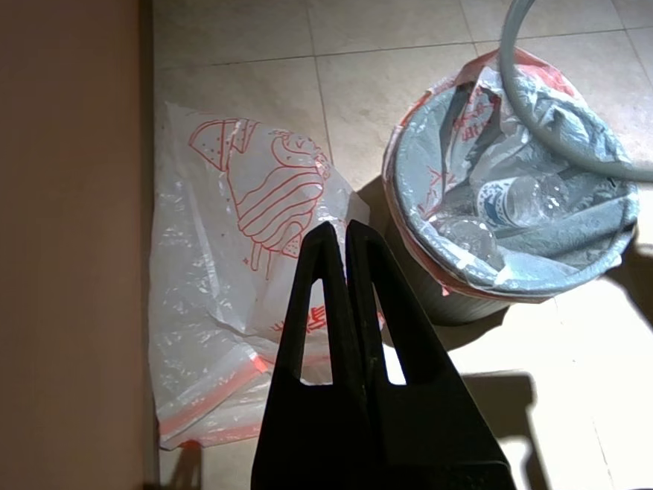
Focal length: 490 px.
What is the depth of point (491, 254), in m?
0.47
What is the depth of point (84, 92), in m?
0.49
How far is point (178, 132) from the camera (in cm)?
70.3
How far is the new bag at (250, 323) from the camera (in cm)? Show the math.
Actual span ≈ 41.9 cm
Edges: (245, 438), (259, 121)
Span in the image = √((259 − 245)² + (438 − 121)²) = 317 px
Distance = focal length × actual span ÷ span in the image = 490 × 41.9 ÷ 317 = 64.8 cm
